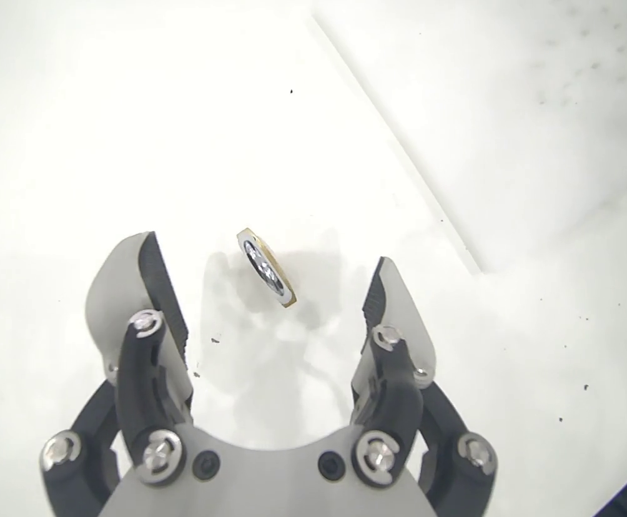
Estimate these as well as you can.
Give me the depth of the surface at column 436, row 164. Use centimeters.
It's roughly 19.2 centimeters from the lens.

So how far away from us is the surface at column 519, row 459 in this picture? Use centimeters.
Approximately 19.9 centimeters.

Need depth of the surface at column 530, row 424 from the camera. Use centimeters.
That's 19.9 centimeters.

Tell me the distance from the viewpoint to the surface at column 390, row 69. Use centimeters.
It's about 19.0 centimeters away.

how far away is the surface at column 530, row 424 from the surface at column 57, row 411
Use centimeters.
Looks like 30.2 centimeters.

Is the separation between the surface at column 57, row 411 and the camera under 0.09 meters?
No.

